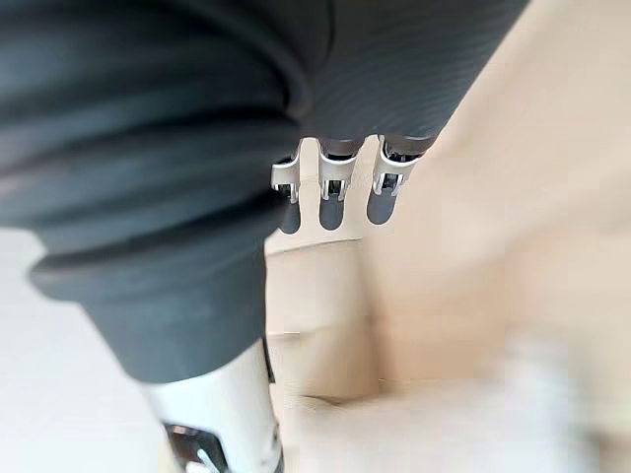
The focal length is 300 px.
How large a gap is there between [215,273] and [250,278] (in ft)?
0.04

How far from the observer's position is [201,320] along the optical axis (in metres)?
0.07

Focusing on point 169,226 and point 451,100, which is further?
point 451,100

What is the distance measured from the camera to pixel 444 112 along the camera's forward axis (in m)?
0.08

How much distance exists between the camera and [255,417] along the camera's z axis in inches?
3.22

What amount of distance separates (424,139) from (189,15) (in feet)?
0.30

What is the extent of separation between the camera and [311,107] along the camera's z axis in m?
0.07

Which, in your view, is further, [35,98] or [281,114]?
[281,114]

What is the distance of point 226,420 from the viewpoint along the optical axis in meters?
0.07

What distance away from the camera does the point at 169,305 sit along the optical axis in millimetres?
62

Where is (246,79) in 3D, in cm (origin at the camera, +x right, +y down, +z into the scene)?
(-1.0, -2.9, 5.0)

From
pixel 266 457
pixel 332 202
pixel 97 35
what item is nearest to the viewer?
pixel 97 35

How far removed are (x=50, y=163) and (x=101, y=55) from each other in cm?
1.9

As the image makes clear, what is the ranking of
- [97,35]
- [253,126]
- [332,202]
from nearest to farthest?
[97,35], [253,126], [332,202]

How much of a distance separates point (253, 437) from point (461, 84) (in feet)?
0.35

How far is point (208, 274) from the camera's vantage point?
0.06m

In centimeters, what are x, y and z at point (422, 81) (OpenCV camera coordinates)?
(2.7, -3.9, 7.0)

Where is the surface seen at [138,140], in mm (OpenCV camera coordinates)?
(-27, -17, 48)

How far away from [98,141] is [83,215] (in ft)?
0.04

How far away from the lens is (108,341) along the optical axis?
6.8 cm

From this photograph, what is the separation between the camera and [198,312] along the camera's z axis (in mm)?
65

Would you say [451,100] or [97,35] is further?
[451,100]

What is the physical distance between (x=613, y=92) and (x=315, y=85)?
0.23 m
